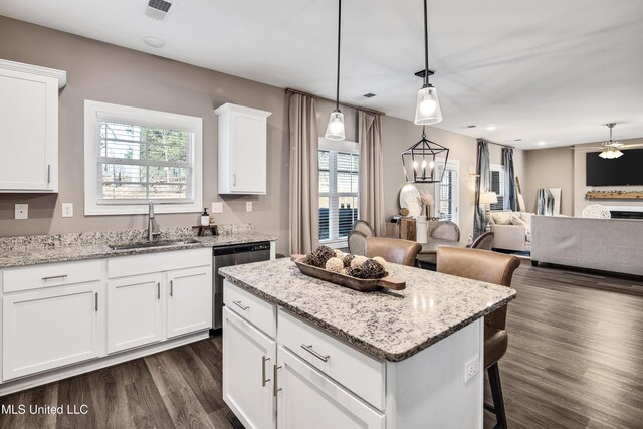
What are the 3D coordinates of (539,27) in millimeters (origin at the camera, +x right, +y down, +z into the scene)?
(1823, -1566, 2787)

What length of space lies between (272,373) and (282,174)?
9.99 feet

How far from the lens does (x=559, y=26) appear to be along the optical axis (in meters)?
2.76

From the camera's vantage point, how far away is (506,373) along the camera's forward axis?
248 cm

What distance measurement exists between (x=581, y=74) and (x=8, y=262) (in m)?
5.63

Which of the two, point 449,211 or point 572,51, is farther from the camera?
point 449,211

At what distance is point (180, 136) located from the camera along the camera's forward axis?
348 centimetres

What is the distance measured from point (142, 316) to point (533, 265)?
6448mm

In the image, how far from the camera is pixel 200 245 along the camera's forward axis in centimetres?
299

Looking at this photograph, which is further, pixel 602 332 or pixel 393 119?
pixel 393 119

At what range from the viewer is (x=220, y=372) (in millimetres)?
2541

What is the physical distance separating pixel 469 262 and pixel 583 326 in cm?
239

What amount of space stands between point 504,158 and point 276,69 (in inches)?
296

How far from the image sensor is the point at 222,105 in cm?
352

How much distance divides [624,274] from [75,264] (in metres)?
7.38

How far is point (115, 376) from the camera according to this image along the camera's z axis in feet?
8.18

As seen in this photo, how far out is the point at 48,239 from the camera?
2748 millimetres

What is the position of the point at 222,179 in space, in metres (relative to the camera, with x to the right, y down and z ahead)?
(-1.08, -0.38, 3.63)

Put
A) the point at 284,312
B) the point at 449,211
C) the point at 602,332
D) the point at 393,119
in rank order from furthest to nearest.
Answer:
the point at 449,211
the point at 393,119
the point at 602,332
the point at 284,312

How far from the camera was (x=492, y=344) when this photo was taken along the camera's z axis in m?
1.67

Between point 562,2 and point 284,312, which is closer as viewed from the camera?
point 284,312

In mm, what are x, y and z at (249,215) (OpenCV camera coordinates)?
(-856, 12, 3961)

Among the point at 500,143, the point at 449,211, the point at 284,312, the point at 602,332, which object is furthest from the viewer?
the point at 500,143
